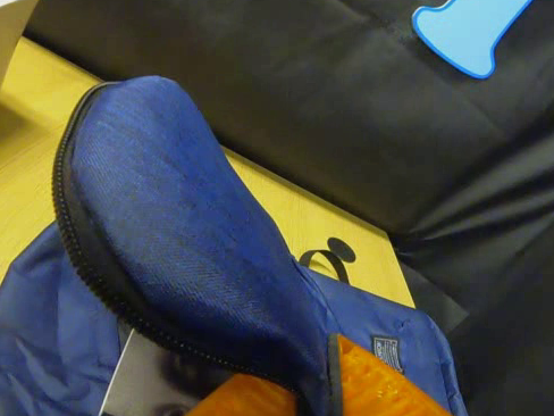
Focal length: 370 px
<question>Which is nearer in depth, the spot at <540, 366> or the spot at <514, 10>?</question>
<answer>The spot at <514, 10>.</answer>
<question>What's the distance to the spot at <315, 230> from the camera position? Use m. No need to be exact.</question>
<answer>Approx. 0.51 m.</answer>
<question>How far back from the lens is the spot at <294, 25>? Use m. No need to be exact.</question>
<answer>Approx. 0.39 m.</answer>
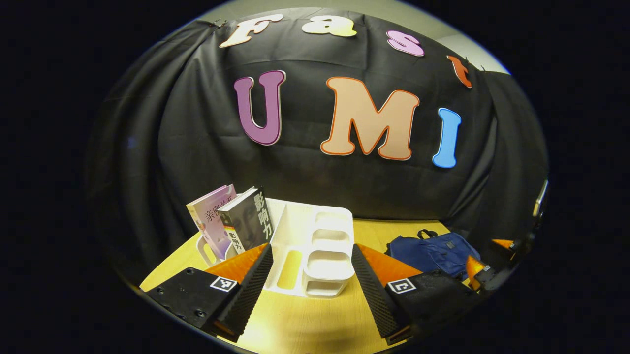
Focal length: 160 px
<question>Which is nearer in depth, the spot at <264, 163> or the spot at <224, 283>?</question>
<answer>The spot at <224, 283>.</answer>
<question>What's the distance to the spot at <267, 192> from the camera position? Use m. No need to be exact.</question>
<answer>Approx. 0.62 m.</answer>
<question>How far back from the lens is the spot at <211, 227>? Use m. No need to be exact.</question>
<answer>Approx. 0.28 m.</answer>
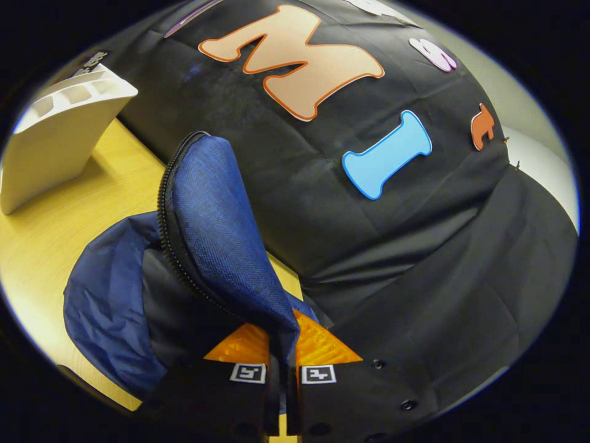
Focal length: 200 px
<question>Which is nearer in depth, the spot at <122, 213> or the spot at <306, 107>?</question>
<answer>The spot at <122, 213>.</answer>
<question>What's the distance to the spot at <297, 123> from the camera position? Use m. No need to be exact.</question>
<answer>Approx. 0.36 m.</answer>
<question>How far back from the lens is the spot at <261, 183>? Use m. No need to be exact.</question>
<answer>Approx. 0.44 m.</answer>
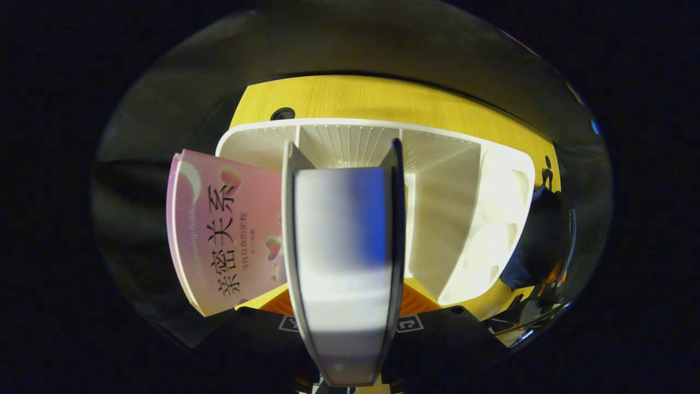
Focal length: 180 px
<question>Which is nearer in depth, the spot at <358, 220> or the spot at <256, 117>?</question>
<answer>The spot at <358, 220>.</answer>
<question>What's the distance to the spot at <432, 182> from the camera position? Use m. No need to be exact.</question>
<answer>Approx. 0.25 m.</answer>
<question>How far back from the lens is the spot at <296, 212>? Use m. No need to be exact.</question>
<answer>Approx. 0.07 m.</answer>
